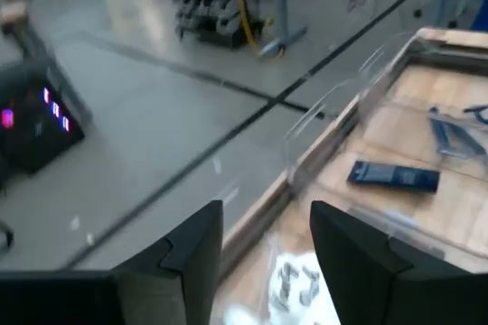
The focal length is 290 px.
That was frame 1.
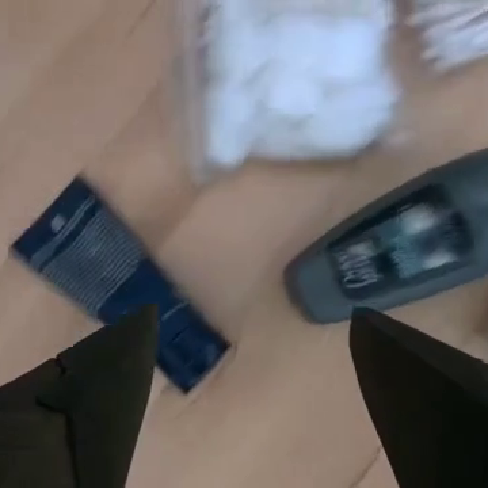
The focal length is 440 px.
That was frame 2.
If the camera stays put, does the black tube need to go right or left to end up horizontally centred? Right
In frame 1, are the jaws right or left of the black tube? Left
